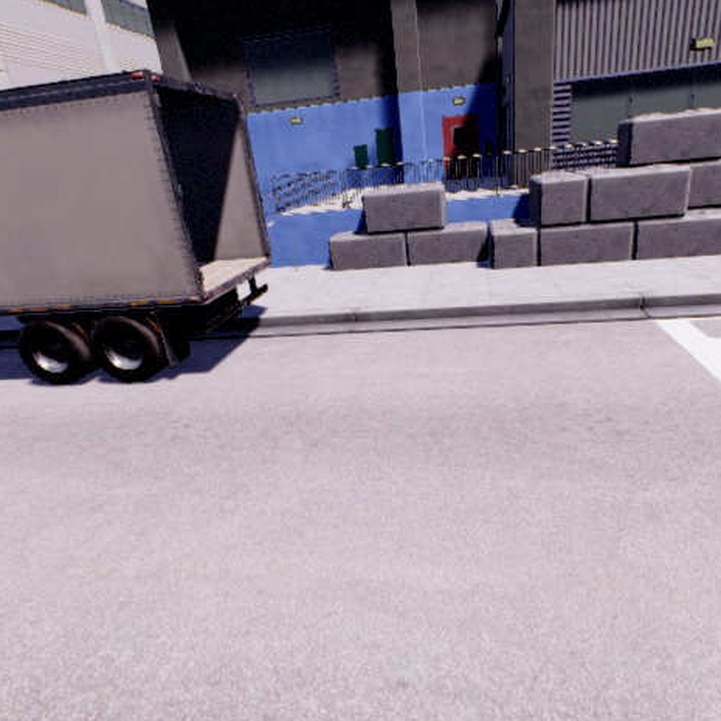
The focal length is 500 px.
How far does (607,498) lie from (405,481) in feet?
5.82

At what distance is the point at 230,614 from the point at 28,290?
6300 mm

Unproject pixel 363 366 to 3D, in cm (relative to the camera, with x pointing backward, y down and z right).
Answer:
(-745, 9, 7)

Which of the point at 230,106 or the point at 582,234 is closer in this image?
the point at 230,106

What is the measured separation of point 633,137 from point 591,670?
11.2 metres

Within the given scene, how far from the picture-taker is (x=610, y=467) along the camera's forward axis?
4.46m

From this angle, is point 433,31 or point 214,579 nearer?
point 214,579

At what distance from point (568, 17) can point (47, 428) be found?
14.2 metres

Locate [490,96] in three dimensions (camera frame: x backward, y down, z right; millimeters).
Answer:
(-19976, -10704, 5351)

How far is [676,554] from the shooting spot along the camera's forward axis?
135 inches

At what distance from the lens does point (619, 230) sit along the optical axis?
1030 centimetres

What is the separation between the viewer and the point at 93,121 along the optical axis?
6.44m

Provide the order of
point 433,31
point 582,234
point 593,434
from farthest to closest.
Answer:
point 433,31 > point 582,234 > point 593,434

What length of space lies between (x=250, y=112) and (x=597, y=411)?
71.7ft

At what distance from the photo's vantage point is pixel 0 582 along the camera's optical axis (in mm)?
4179

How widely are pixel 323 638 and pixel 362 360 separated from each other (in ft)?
15.8

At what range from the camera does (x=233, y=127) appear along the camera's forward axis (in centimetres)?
871

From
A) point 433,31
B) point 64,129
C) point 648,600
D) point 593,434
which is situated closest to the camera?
point 648,600

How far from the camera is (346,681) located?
2.94m

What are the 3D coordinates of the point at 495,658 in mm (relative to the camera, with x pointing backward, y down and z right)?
(-2930, 1801, 825)

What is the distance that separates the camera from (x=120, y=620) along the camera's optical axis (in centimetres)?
363

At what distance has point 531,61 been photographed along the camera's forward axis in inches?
489

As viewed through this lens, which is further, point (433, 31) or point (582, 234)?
point (433, 31)
